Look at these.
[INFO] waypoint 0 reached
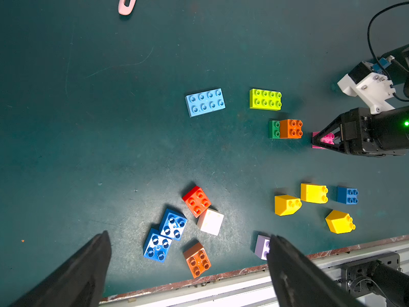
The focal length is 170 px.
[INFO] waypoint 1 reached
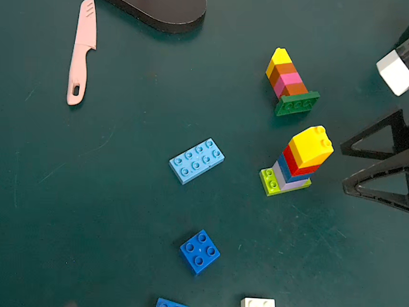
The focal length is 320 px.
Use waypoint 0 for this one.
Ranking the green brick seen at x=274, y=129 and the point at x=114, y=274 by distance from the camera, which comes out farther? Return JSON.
{"value": "green brick seen at x=274, y=129"}
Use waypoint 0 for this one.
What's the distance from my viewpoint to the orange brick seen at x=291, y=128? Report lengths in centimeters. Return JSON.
{"value_cm": 31.7}
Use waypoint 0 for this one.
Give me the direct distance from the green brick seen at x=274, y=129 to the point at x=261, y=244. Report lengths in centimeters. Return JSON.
{"value_cm": 19.4}
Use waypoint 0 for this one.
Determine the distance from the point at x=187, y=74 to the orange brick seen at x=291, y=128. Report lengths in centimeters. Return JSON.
{"value_cm": 20.1}
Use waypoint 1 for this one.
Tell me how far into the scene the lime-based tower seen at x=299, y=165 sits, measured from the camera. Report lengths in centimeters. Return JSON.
{"value_cm": 34.1}
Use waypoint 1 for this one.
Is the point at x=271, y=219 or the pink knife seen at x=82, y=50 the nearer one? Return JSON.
{"value": "point at x=271, y=219"}
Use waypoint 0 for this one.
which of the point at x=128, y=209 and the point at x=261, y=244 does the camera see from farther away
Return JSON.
{"value": "point at x=261, y=244"}
